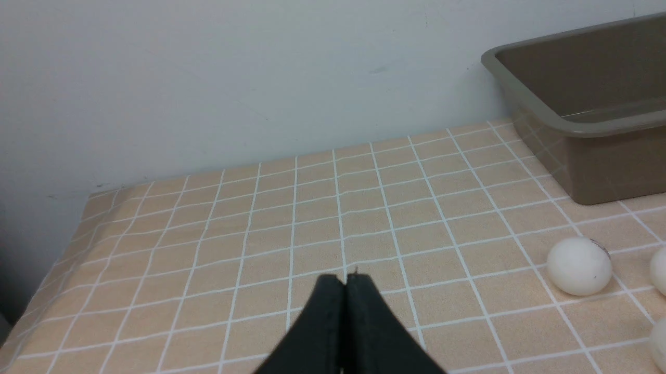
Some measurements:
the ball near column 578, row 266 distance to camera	12 in.
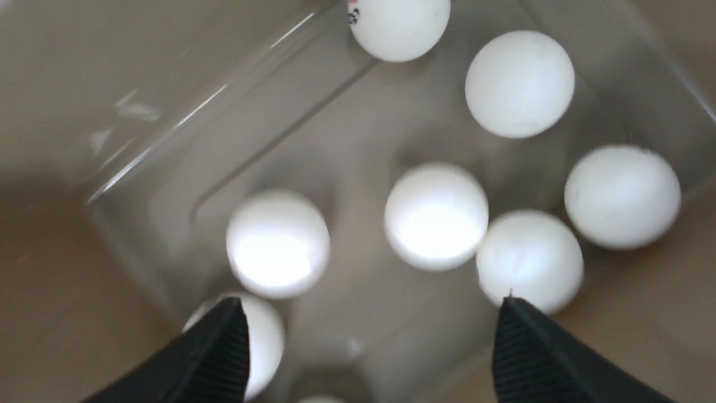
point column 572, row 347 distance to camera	4 in.
